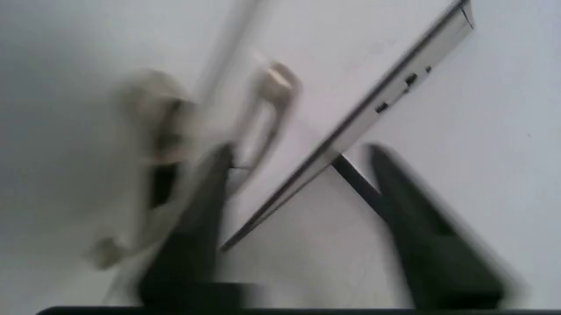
The spot at pixel (537, 195) lies at roughly 899 mm from the camera.
In this photo, of the spot at pixel (555, 111) and the spot at pixel (439, 150), the one closer to the camera is the spot at pixel (555, 111).
Between the spot at pixel (479, 225) and the spot at pixel (272, 294), the one that comes first in depth is the spot at pixel (272, 294).
Seen from the camera, the spot at pixel (489, 224) lies at a depth of 987 mm.
